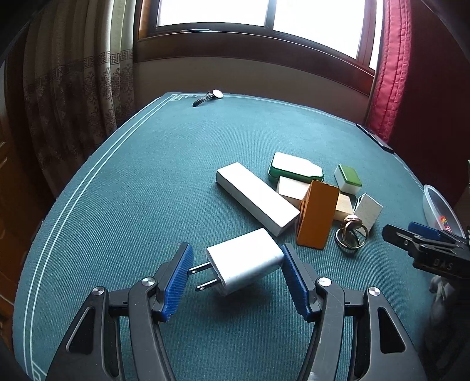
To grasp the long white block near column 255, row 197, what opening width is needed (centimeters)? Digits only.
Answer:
3.4
